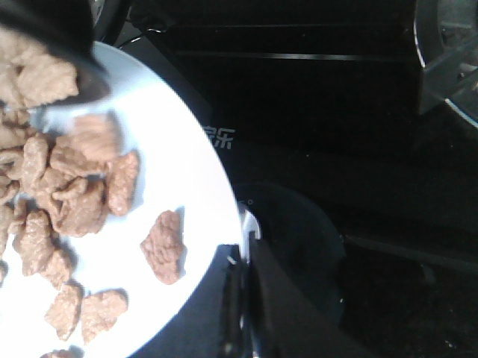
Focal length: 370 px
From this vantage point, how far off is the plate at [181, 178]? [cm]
12.9 centimetres

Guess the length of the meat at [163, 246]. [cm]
2.4 centimetres

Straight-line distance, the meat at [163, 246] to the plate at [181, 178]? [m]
0.025 metres

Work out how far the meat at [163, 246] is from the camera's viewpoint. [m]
0.131 metres

